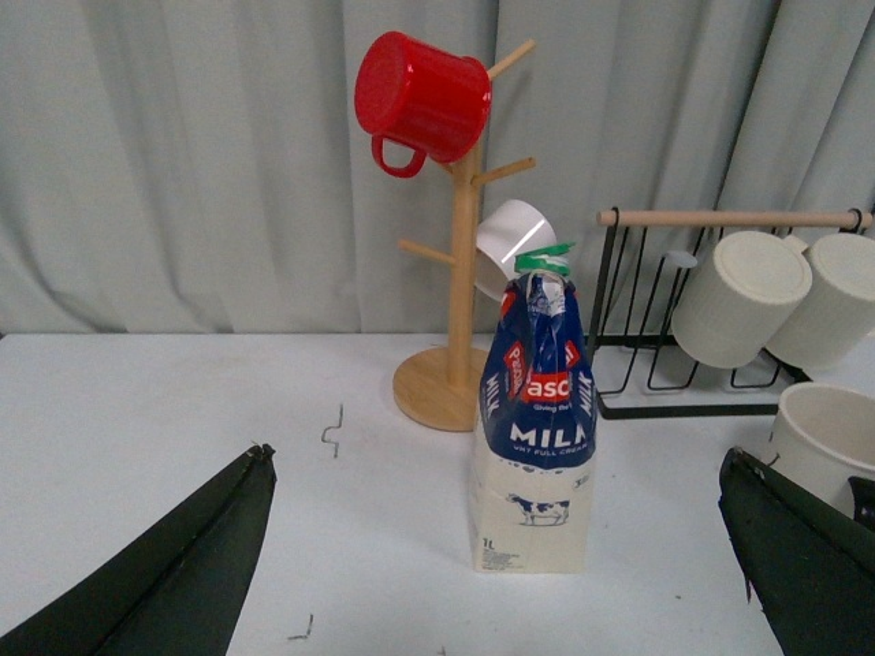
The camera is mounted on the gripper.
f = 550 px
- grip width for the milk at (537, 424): 75 mm
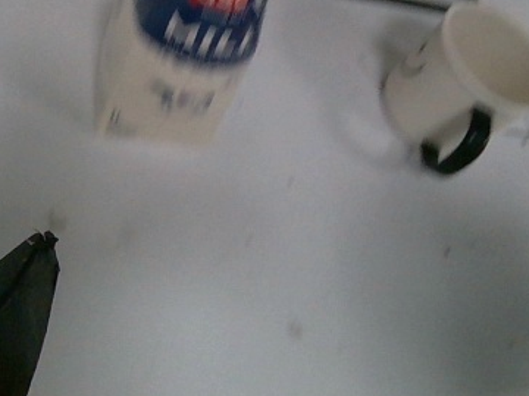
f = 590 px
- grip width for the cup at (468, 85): 78 mm
